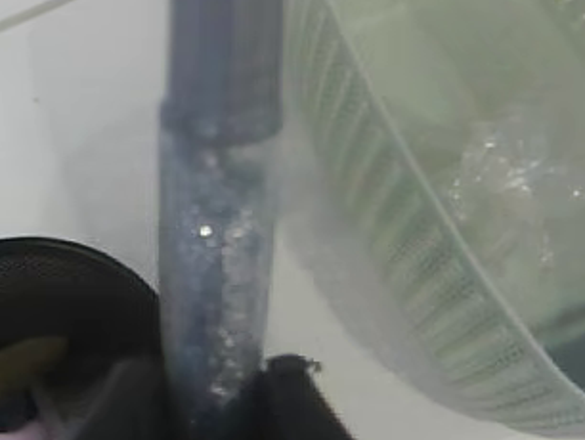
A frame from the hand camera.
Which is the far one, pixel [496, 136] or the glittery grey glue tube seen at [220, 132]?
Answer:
Pixel [496, 136].
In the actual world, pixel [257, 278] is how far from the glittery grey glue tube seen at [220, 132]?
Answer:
0.018 metres.
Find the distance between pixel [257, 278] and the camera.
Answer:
0.104 metres.
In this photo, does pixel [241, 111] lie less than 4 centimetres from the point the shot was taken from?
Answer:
No.
